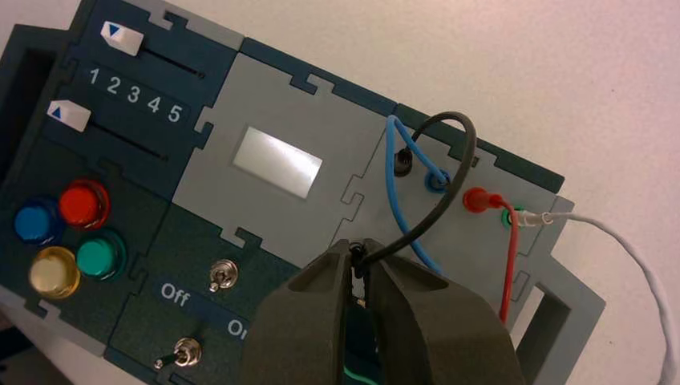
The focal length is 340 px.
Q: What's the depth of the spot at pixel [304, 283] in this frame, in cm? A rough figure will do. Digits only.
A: 9
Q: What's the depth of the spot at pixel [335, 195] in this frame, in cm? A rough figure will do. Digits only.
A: 20
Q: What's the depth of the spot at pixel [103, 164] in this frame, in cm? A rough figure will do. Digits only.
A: 21
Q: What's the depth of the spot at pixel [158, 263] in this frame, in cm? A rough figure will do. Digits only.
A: 21
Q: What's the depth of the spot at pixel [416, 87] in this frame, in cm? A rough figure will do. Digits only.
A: 28
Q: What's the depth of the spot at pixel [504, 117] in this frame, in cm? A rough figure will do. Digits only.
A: 27
